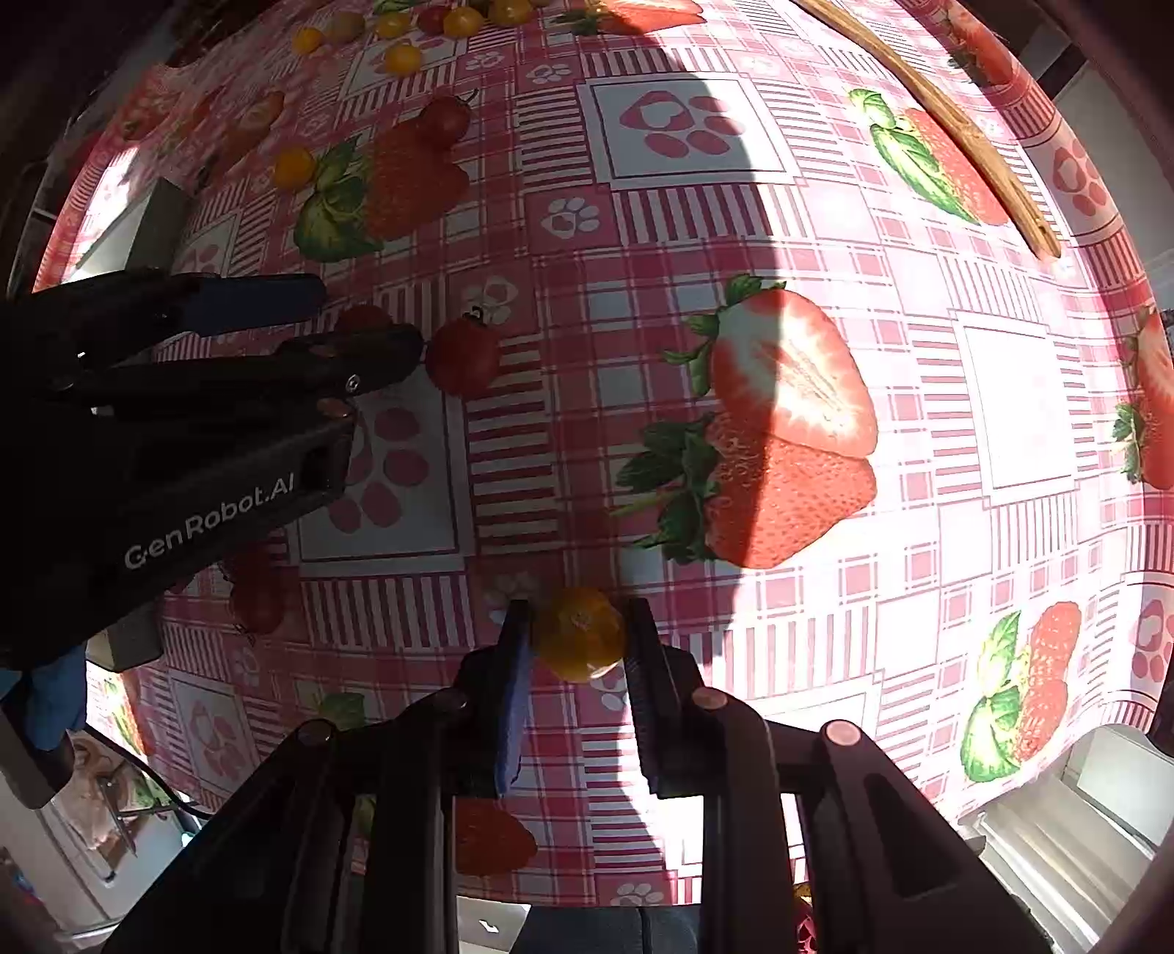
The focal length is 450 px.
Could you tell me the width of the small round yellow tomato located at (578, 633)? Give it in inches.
1.0 in.
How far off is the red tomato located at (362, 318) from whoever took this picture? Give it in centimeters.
13.5 cm.
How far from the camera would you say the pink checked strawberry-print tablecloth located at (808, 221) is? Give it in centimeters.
11.8 cm.
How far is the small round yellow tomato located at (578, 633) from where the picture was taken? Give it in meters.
0.106 m.
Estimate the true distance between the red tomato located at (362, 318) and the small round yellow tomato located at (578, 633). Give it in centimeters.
12.4 cm.
